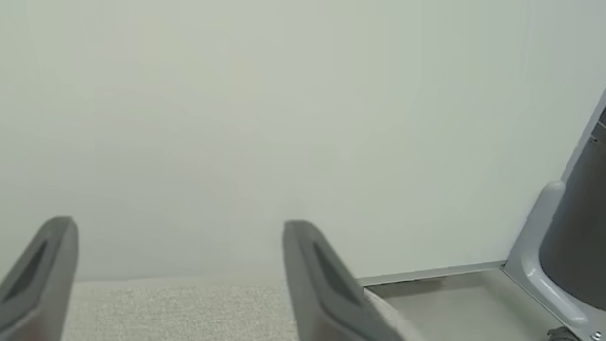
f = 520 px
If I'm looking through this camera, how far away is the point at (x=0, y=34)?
~483 millimetres.
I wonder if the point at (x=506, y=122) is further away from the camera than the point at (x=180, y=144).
Yes.
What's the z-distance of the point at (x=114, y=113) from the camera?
~577 millimetres.
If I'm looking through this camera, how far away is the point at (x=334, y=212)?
~799 millimetres.
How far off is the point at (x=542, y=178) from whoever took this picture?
~949 millimetres.
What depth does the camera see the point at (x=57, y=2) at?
~495 millimetres.
